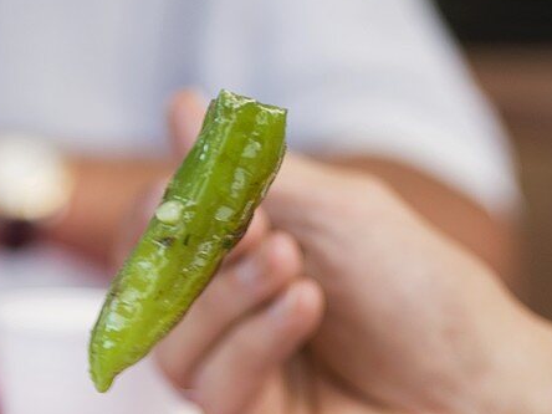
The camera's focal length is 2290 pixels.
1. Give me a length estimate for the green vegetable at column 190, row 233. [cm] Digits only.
7.2
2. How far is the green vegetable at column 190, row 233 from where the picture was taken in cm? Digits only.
49.8
